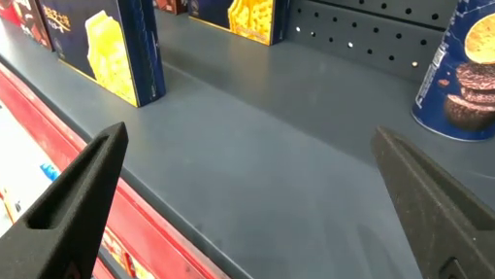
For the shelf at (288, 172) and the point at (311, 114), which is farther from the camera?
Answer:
The point at (311, 114) is further away.
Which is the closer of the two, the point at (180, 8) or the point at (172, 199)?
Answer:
The point at (172, 199) is the nearer one.
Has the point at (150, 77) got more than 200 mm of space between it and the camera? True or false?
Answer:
true
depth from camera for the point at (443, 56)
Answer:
The depth is 271 mm.
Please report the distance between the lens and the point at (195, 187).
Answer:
Roughly 224 mm.
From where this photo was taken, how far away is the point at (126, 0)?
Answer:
I'd estimate 236 mm.
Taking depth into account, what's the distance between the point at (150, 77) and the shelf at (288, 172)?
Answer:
Estimated: 150 mm.
